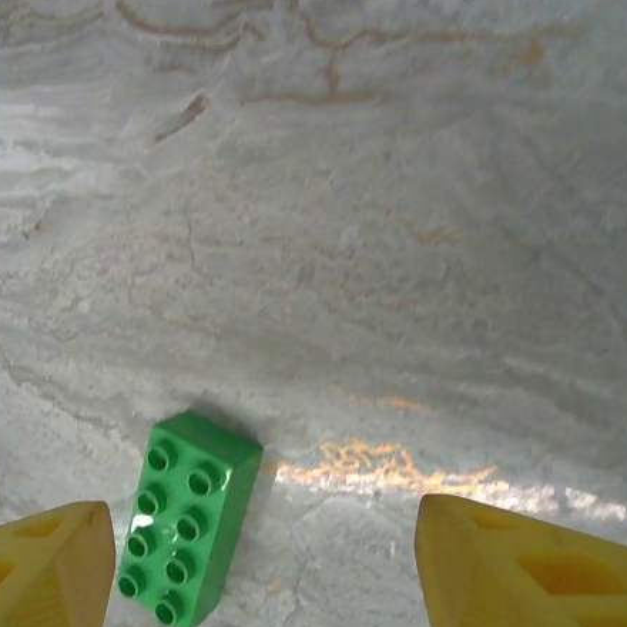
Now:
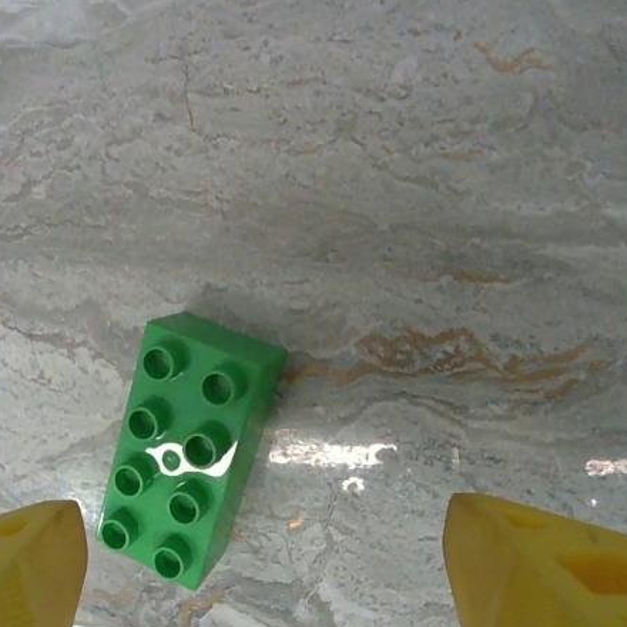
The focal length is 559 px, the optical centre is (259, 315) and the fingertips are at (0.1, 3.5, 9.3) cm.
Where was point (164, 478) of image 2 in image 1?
[163, 545]
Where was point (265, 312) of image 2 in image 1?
[248, 416]
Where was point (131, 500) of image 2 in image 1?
[140, 560]
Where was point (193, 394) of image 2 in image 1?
[182, 485]
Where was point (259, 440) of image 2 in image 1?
[244, 517]
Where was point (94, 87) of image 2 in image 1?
[123, 230]
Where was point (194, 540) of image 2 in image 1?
[185, 597]
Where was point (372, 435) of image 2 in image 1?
[329, 523]
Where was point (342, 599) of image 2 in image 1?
out of view
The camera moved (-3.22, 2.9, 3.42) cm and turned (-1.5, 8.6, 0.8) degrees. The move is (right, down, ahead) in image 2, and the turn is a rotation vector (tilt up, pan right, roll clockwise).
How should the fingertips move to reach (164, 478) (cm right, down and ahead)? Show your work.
Same point in image 1: (163, 545)
Lens distortion: small
Without the rotation = (163, 545) rotated by (1.5, -8.6, -0.8) degrees = (78, 538)
Parallax in x = 78 - 164 = -86 px
Pixels from centre = 78 - 259 = -181 px
Depth = (focal length × move right - pixels from centre × move ahead) / parallax = (559 × (-3.22) - (-181) × 3.42) / (-86) = (-1799.98 - (-619.02)) / (-86) = -1180.96 / (-86) = 13.7 cm
Right of the camera = (x - centre x) × depth / focal length = (164 - 259) × 13.7 / 559 = -2.3 cm
Down from the camera = (y - centre y) × depth / focal length = (478 - 315) × 13.7 / 559 = 4.0 cm
Offset = (right, down, depth) - fingertips = (-2.3, 4.0, 13.7) - (0.1, 3.5, 9.3) = (-2.4, 0.5, 4.4) cm
Is that point where the fingertips would close? no
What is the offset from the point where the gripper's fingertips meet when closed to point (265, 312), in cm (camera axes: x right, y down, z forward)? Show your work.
Same point in image 1: (248, 416)
Lens distortion: small
Without the rotation = (248, 416) rotated by (1.5, -8.6, -0.8) degrees = (165, 403)
Parallax in x = 165 - 265 = -100 px
Pixels from centre = 165 - 259 = -94 px
Depth = (focal length × move right - pixels from centre × move ahead) / parallax = (559 × (-3.22) - (-94) × 3.42) / (-100) = (-1799.98 - (-321.48)) / (-100) = -1478.5 / (-100) = 14.8 cm
Right of the camera = (x - centre x) × depth / focal length = (265 - 259) × 14.8 / 559 = 0.2 cm
Down from the camera = (y - centre y) × depth / focal length = (312 - 315) × 14.8 / 559 = -0.1 cm
Offset = (right, down, depth) - fingertips = (0.2, -0.1, 14.8) - (0.1, 3.5, 9.3) = (0.1, -3.6, 5.5) cm
Is that point where the fingertips would close? no
